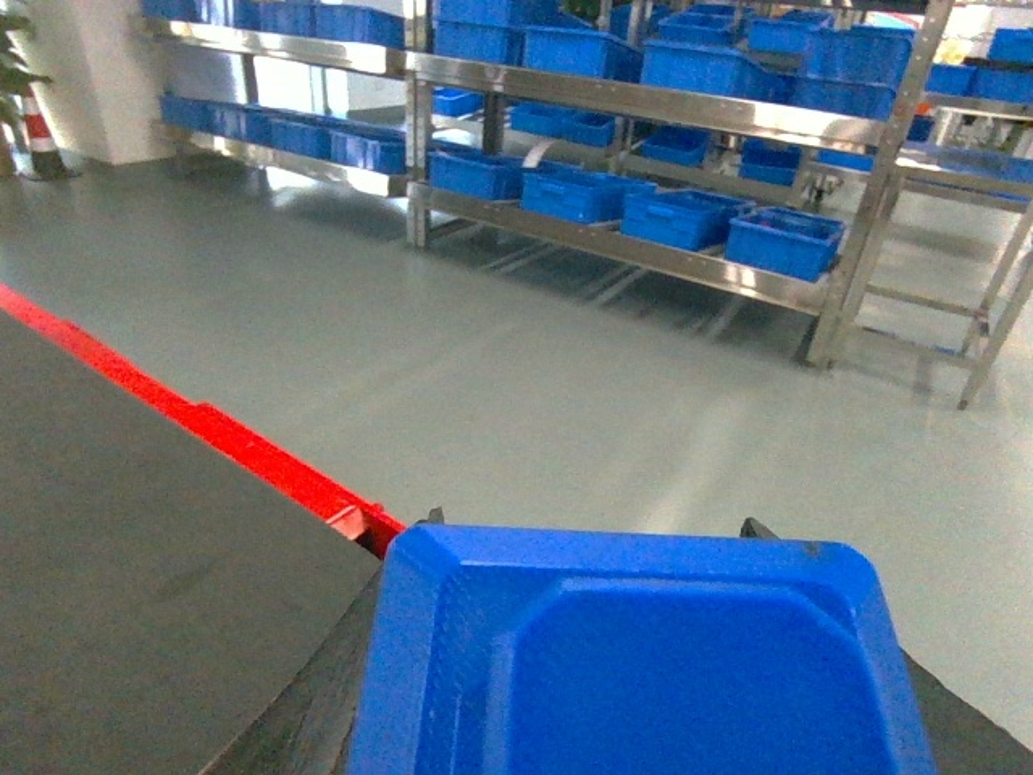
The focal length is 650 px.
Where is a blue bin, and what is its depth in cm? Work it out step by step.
Location: (543, 653)
Opposite edges: (370, 649), (899, 649)
Size in the image = 899 - 370 = 529 px
Real size ≈ 5.5 cm
Depth = focal length · real size / size in the image = 650 · 5.5 / 529 = 6.8 cm
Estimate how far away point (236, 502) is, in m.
0.51
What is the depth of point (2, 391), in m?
0.62
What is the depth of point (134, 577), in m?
0.44
